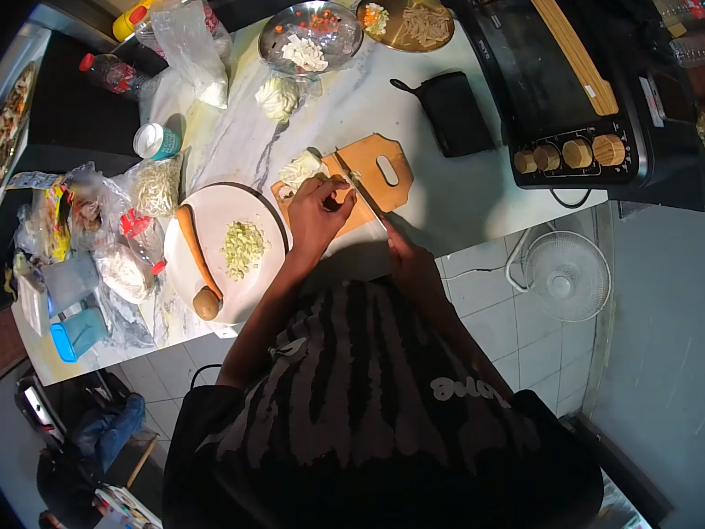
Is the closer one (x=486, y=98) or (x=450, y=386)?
(x=450, y=386)

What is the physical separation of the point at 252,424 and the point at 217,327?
0.381 metres

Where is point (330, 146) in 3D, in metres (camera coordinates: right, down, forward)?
(-0.042, -0.207, 0.468)

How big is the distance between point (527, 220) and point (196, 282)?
0.685m

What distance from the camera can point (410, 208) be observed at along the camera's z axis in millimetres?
494

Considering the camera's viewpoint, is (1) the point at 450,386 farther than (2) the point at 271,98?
No

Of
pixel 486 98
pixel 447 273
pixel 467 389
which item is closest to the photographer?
pixel 467 389

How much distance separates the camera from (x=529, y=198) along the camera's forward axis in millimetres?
497

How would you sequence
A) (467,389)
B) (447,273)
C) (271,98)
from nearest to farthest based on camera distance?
(467,389), (271,98), (447,273)

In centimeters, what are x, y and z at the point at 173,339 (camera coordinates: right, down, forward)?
(-40.8, 16.1, 53.1)

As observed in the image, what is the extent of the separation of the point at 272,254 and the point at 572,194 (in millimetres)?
660

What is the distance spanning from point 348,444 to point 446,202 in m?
0.429

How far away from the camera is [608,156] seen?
0.215m

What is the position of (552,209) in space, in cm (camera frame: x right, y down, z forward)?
(43.7, -12.8, 50.1)

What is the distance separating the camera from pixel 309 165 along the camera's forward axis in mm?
447

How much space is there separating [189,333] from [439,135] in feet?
2.102

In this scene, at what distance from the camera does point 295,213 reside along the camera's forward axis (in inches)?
17.10

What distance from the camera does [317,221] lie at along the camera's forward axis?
1.388ft

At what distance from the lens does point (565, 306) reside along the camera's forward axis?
107.0cm

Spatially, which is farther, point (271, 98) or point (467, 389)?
point (271, 98)

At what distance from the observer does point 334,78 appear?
1.436 ft

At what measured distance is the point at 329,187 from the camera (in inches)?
16.65

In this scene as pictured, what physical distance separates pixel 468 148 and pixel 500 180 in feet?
0.310
